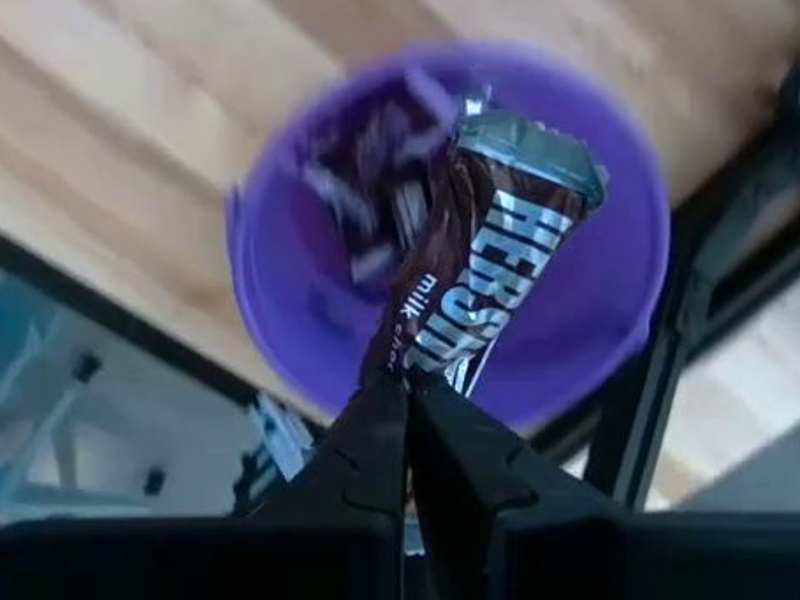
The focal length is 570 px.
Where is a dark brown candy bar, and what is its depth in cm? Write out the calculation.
Location: (517, 182)
Endpoints: (386, 369), (553, 132)
Size in pixels = √((553 − 386)² + (369 − 132)²) = 290 px
True size ≈ 5.1 cm
Distance = focal length × true size ÷ size in pixels = 570 × 5.1 ÷ 290 = 10.0 cm
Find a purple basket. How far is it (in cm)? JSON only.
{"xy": [577, 328], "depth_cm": 22.8}
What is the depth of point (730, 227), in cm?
27.4
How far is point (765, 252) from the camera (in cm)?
30.3
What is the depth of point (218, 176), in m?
0.30
